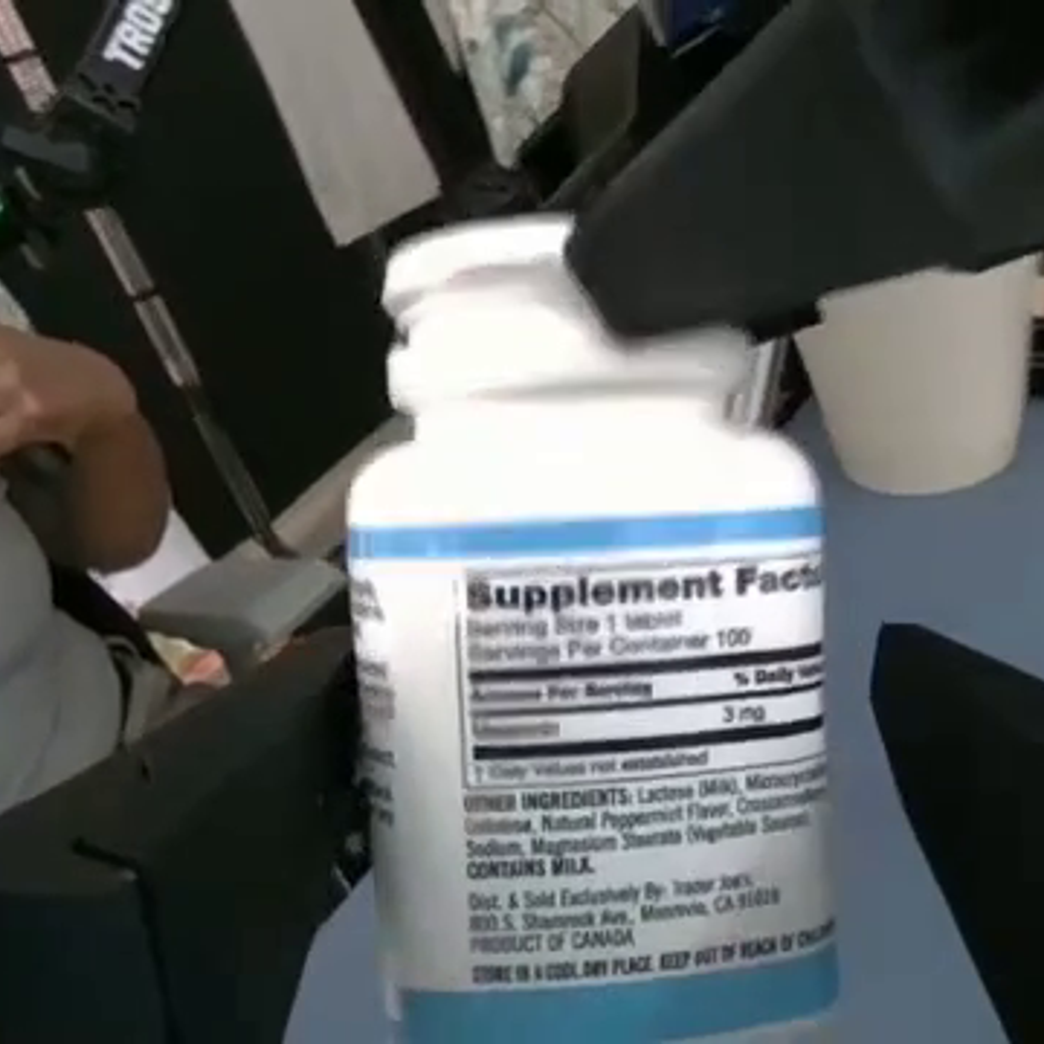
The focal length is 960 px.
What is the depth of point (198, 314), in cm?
236.4
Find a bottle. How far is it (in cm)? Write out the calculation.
Position in the image: (590, 526)
Edge pixels: (358, 640), (821, 623)
Apparent size = sqrt((821 - 358)^2 + (640 - 623)^2) = 463 px
Physical size: about 4.5 cm
Distance from the camera = focal length * physical size / apparent size = 960 * 4.5 / 463 = 9.3 cm
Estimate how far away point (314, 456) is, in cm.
264.0
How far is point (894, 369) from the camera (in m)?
0.463
